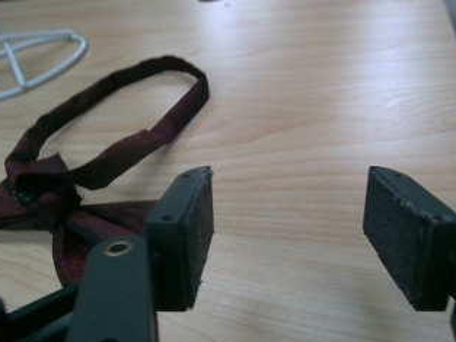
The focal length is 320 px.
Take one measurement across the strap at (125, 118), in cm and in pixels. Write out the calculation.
Real span ≈ 14.5 cm
Endpoints: (16, 187), (201, 71)
Span in pixels = √((201 - 16)² + (187 - 71)²) = 218 px
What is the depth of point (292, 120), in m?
0.198
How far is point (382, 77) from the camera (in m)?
0.214
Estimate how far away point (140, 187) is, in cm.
17.9
